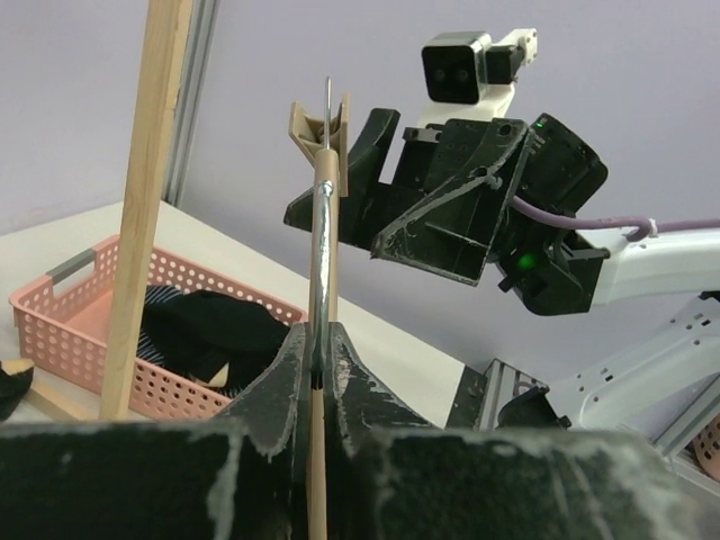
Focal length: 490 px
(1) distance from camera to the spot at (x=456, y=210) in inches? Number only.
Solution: 11.2
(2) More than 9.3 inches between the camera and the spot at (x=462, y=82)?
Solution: Yep.
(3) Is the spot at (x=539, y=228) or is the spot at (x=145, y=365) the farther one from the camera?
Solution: spot at (x=145, y=365)
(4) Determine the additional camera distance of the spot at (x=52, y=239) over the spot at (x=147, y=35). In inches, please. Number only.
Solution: 16.9
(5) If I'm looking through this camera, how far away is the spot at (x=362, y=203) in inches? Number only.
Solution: 13.1
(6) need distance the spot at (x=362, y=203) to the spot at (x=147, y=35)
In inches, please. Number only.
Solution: 6.8
